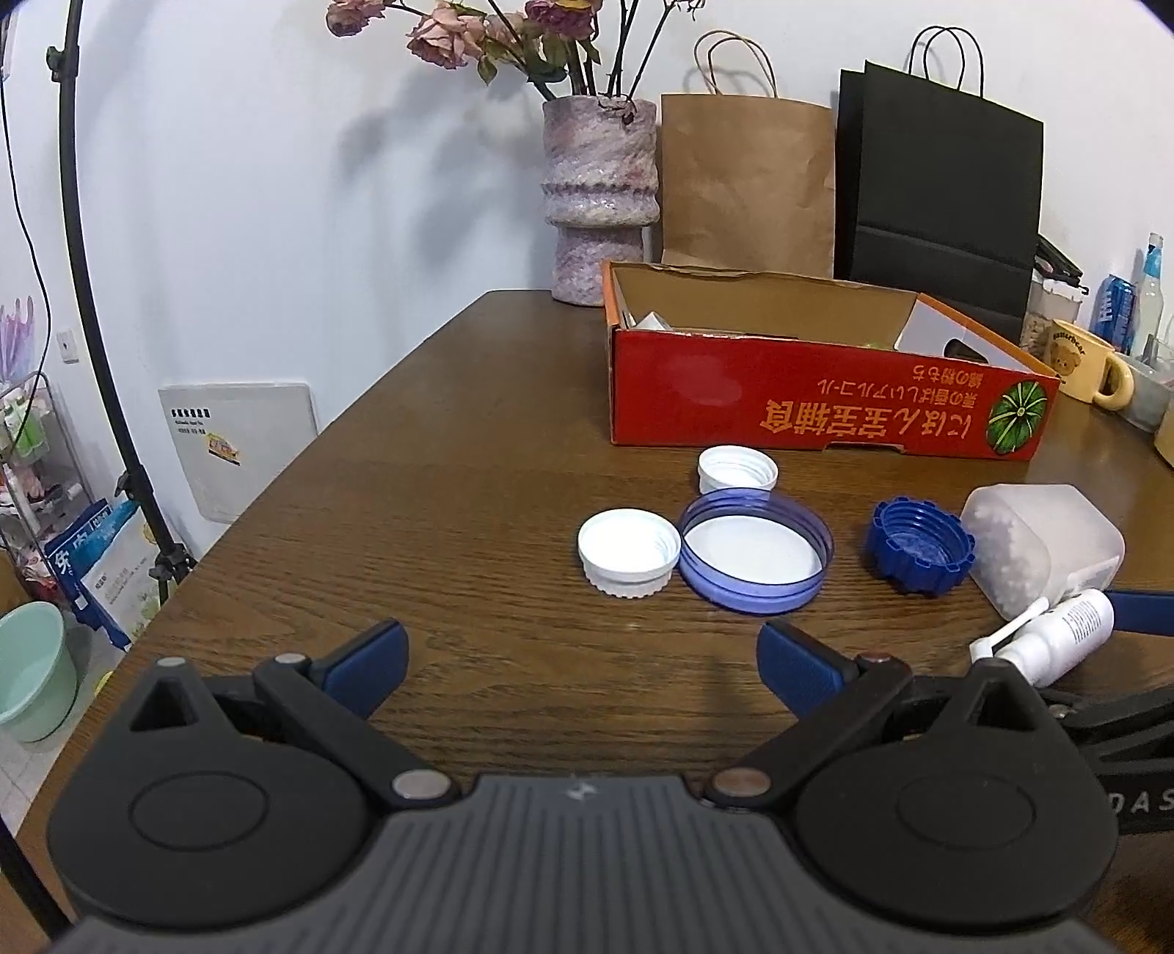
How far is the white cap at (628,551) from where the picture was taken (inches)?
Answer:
8.5 inches
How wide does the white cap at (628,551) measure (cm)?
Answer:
4.0 centimeters
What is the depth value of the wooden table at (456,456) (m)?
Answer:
0.311 meters
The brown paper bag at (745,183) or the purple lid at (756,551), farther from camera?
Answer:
The brown paper bag
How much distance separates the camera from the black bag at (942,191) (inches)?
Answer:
17.7 inches
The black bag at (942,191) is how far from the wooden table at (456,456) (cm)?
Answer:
58.7 centimeters
